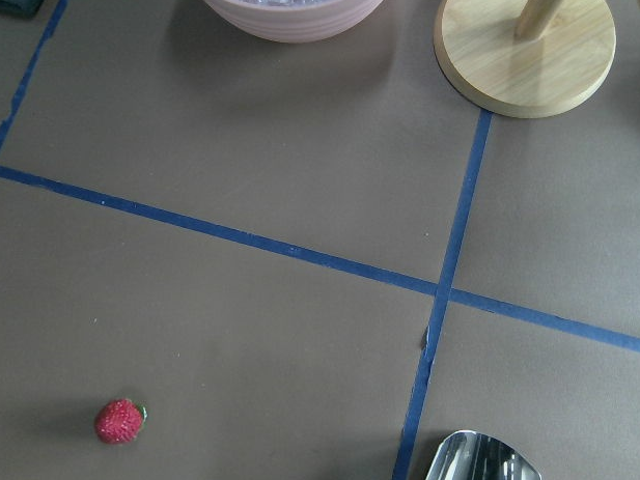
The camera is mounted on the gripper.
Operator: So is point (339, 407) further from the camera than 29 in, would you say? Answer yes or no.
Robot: No.
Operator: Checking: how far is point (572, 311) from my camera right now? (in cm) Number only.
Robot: 35.9
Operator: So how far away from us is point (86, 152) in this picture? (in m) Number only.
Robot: 0.410
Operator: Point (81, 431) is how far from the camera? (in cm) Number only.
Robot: 36.0
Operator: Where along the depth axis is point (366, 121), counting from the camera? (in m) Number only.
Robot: 0.402
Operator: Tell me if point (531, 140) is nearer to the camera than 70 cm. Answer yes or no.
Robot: Yes.
